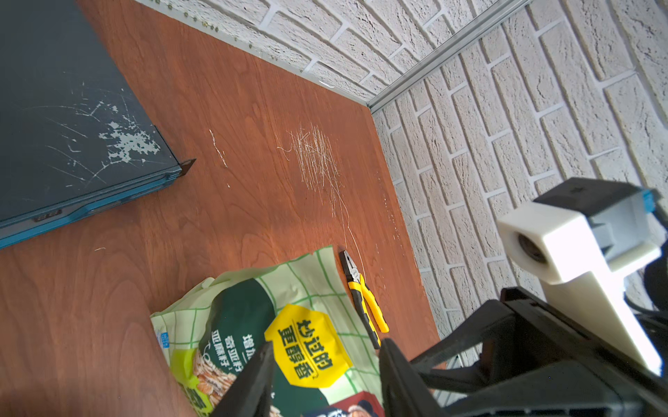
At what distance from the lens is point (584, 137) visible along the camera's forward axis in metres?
0.503

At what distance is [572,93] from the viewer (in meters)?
0.510

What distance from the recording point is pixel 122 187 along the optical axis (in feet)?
0.706

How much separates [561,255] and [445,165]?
0.635 metres

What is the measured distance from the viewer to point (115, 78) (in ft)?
0.777

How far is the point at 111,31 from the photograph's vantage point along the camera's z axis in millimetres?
291

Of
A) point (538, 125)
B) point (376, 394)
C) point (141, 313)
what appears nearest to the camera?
point (376, 394)

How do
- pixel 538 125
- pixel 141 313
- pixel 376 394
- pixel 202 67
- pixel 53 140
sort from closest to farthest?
1. pixel 376 394
2. pixel 53 140
3. pixel 141 313
4. pixel 202 67
5. pixel 538 125

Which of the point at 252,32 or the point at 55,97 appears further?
the point at 252,32

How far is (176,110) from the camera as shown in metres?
0.326

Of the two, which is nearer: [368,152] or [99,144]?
[99,144]

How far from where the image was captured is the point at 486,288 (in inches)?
25.61

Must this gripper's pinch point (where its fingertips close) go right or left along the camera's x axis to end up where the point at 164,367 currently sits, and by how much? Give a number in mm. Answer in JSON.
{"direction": "left", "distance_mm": 168}

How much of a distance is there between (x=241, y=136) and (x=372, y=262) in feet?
1.258

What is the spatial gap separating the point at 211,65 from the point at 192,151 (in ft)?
0.564

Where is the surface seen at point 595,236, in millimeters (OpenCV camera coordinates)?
(131, 10, 114)

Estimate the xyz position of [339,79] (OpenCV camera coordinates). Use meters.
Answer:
(0.030, -0.359, 0.659)

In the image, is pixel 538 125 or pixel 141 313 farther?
pixel 538 125

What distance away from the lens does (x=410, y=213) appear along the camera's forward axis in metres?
0.772

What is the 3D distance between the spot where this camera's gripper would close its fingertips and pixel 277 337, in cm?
6.8

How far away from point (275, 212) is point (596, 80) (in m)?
0.703

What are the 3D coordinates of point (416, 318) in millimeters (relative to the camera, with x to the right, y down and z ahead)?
(240, 265, 640)

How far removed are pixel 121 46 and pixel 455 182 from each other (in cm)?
74.2

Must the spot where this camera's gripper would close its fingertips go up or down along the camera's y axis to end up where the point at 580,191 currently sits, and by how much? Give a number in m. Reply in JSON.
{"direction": "up", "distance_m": 0.063}

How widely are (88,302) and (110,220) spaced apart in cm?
7.4

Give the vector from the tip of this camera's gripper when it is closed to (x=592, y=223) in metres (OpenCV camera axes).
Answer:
(0.128, -0.047, 0.019)

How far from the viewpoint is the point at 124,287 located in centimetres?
23.4
